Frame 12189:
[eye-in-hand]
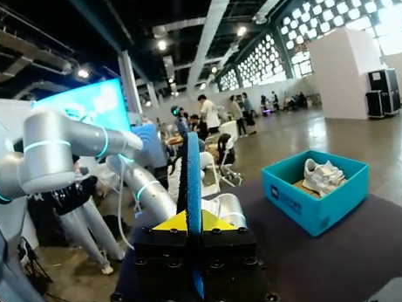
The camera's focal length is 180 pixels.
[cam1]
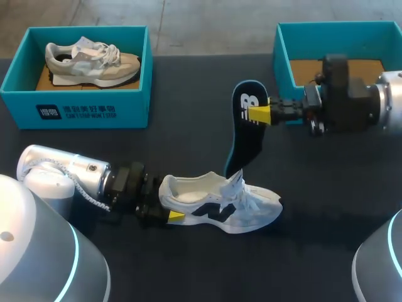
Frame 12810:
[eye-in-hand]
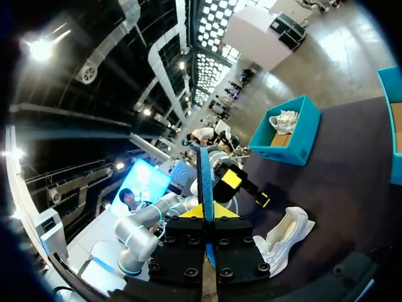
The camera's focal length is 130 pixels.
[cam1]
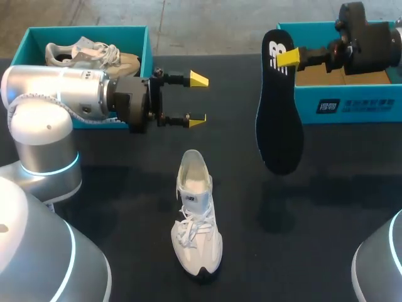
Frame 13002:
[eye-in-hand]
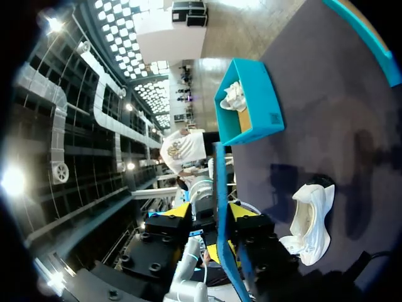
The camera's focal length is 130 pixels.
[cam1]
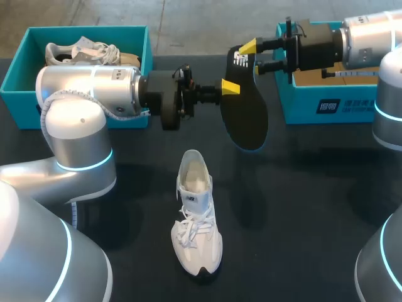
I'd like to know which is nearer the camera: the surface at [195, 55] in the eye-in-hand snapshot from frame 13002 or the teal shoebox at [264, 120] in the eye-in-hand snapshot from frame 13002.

The teal shoebox at [264, 120] in the eye-in-hand snapshot from frame 13002.

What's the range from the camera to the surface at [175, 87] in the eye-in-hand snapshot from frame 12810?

Around 24.0 feet.

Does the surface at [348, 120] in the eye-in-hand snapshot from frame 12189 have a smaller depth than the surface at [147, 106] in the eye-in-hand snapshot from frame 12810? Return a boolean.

True

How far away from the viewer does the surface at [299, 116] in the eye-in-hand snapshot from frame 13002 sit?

Around 1.1 feet.

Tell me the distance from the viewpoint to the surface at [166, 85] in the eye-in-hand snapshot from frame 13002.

Around 22.4 feet.

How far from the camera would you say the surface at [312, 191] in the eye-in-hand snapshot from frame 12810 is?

Around 1.2 feet.

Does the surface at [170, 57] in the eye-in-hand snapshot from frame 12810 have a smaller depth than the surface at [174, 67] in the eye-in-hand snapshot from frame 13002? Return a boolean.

True

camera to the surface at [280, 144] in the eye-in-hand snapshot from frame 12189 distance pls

Around 13.4 feet.

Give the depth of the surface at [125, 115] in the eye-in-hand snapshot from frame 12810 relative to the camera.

Around 17.7 feet.

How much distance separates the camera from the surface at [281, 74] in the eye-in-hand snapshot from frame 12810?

Around 11.1 feet.

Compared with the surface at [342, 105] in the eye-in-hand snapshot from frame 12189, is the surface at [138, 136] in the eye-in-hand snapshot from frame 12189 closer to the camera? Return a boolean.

True

